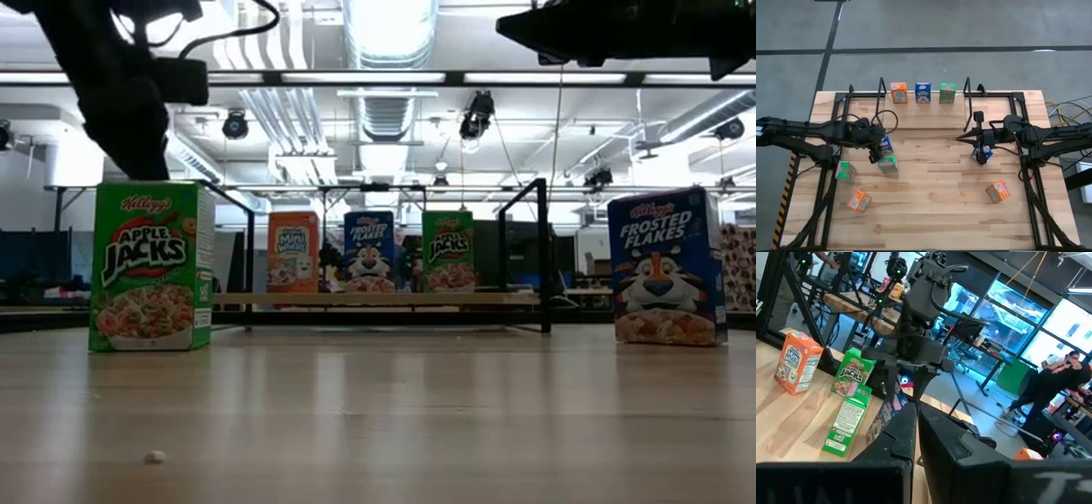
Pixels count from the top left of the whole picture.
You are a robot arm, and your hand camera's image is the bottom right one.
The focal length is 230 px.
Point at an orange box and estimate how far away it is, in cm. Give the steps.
Position in the image: (797, 362)
Endpoints: (789, 392), (806, 335)
Apparent size = √((806 - 789)² + (392 - 335)²) = 59 px
Physical size ≈ 13.4 cm
Depth = focal length · physical size / apparent size = 230 · 13.4 / 59 = 52.2 cm
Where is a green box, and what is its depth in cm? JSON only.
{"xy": [847, 420], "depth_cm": 39.1}
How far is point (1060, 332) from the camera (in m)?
4.317
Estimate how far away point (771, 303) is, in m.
0.612
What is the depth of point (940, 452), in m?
0.071
